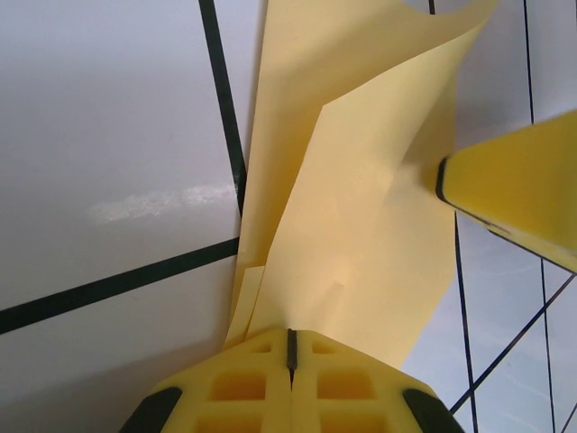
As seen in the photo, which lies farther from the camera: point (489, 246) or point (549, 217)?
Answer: point (489, 246)
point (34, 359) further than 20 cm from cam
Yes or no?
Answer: no
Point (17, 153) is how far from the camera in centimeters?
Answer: about 6.1 cm
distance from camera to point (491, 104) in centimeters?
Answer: about 17.2 cm
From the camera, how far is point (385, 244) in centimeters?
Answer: about 12.1 cm
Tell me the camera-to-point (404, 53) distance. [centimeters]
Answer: about 12.5 cm
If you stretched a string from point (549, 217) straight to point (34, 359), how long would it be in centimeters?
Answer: about 11.1 cm
